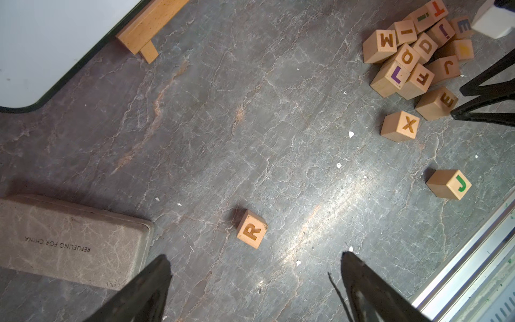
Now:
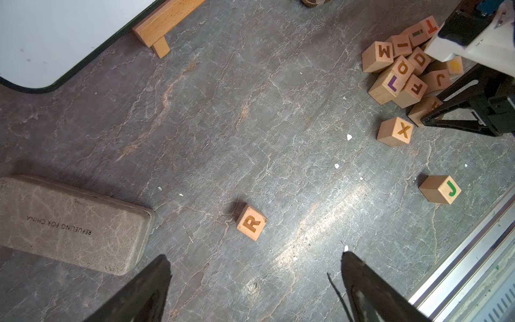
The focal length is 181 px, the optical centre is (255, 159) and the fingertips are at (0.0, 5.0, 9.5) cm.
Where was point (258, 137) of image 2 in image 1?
[255, 140]
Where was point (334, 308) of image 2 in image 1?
[340, 309]
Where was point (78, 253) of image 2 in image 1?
[79, 271]
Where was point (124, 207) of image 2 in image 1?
[121, 222]
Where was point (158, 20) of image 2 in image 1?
[141, 25]
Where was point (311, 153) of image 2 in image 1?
[311, 154]
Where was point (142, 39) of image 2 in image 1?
[127, 47]
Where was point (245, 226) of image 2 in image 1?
[245, 234]
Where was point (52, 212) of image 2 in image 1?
[49, 231]
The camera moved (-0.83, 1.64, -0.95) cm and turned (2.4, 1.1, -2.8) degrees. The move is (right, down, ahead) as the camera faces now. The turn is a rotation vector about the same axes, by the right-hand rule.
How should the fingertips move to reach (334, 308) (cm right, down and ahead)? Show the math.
Match in image 1: (340, 309)
Lens distortion: small
Without the rotation = (340, 309) rotated by (-2.4, -1.1, 2.8) degrees = (331, 325)
Parallax in y = 325 - 308 = 17 px
Pixels from centre = 325 - 159 = 166 px
Depth = (focal length * move down - pixels from centre * move ahead) / parallax = (181 * 1.64 - 166 * (-0.95)) / 17 = (296.84 - (-157.7)) / 17 = 454.54 / 17 = 26.7 cm
Right of the camera: about 11.8 cm
Down from the camera: about 20.5 cm
Offset = (right, down, depth) - fingertips = (11.8, 20.5, 26.7) - (0.0, 5.0, 9.5) = (11.8, 15.5, 17.2) cm
Between the fingers? no
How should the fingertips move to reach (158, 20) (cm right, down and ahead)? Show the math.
Match in image 1: (141, 25)
Lens distortion: small, but non-square pixels can throw off triangulation
Depth by eye: about 21.0 cm
Right of the camera: about -11.3 cm
Down from the camera: about -15.2 cm
Offset = (right, down, depth) - fingertips = (-11.3, -15.2, 21.0) - (0.0, 5.0, 9.5) = (-11.3, -20.2, 11.5) cm
Between the fingers? no
